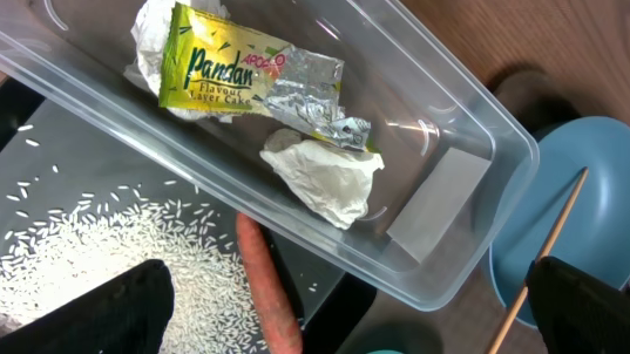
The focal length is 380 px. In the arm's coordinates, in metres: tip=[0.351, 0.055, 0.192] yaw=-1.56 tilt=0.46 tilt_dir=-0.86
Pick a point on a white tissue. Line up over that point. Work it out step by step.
White tissue: pixel (325, 171)
Where the gripper would land: (249, 147)
Offset right in the image ≈ 0.047 m
Offset up in the image ≈ -0.013 m
Image right, in the arm's axes = (cos(yaw), sin(yaw)) = (cos(-1.56), sin(-1.56)) = (0.011, -1.000)
Image up, in the arm's axes = (-sin(yaw), cos(yaw)) = (1.000, 0.011)
Move = offset right × image right + offset up × image up = 0.047 × (0.011, -1.000) + (-0.013) × (1.000, 0.011) = (-0.012, -0.047) m
New position = tip + move = (0.351, 0.055) + (-0.012, -0.047) = (0.339, 0.008) m
Distance to move = √((-0.012)² + (-0.047)²) = 0.049 m
Already lined up (within 0.02 m)? 0.049 ≥ 0.02, so no
